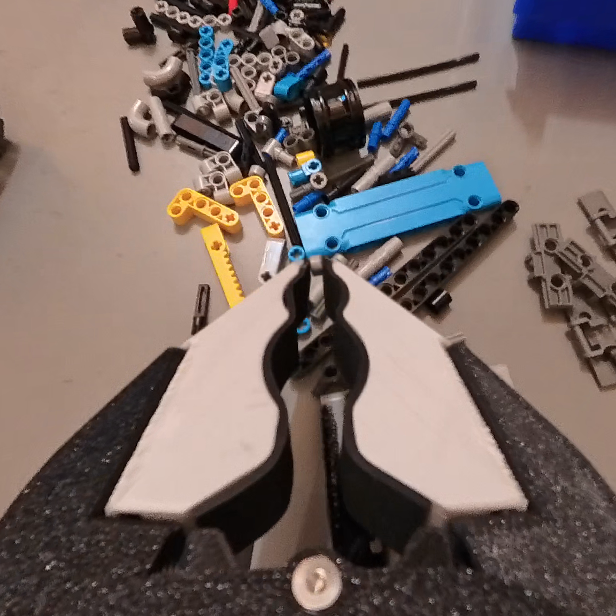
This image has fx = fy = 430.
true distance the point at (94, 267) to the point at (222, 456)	156 millimeters.
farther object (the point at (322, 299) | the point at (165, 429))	The point at (322, 299).
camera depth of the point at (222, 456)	72 millimeters.
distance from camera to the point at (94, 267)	197 millimeters.
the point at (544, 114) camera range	204 millimeters.
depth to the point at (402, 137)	199 millimeters.
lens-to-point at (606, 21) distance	184 millimeters.
